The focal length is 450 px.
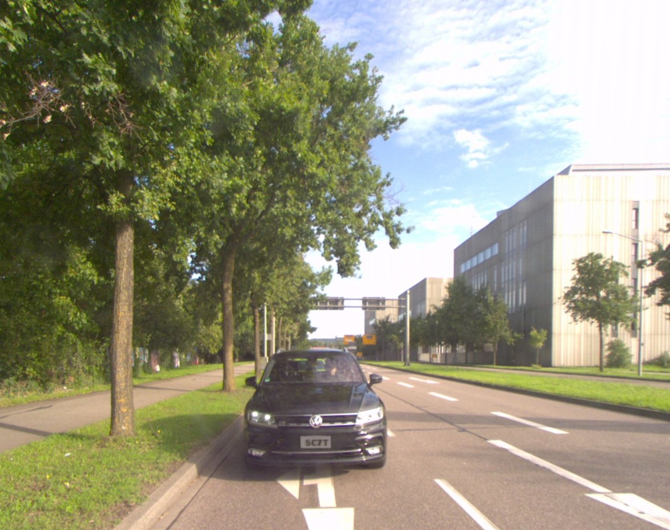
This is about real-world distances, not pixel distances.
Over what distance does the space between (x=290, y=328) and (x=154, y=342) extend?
37.3 meters

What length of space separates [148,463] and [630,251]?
2590 inches

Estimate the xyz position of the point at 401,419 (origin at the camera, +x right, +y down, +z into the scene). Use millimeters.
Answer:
(1639, 3809, 10766)

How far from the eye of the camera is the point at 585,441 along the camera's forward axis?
7.94 metres

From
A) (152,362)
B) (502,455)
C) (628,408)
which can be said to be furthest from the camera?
(152,362)

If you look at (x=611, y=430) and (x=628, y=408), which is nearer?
(x=611, y=430)

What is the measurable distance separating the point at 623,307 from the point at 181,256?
34128 mm

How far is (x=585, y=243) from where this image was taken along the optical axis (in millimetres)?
58922

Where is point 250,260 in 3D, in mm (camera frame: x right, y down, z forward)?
(-3567, -106, 18797)

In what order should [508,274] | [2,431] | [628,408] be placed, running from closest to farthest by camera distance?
[2,431], [628,408], [508,274]

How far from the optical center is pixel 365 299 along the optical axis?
4222 centimetres

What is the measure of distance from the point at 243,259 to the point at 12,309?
9227 mm

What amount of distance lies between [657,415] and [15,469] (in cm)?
1249

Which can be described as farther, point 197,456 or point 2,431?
point 2,431

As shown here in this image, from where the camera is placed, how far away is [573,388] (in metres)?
16.4

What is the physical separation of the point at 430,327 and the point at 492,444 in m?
70.4

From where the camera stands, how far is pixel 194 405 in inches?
501

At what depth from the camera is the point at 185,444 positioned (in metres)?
6.95

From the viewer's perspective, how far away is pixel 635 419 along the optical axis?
10.4 metres

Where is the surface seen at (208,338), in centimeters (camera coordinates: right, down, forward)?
(-1785, 1028, 6141)

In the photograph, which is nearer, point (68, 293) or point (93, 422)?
point (93, 422)

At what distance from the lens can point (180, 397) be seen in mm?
15045

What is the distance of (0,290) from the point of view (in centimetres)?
1062
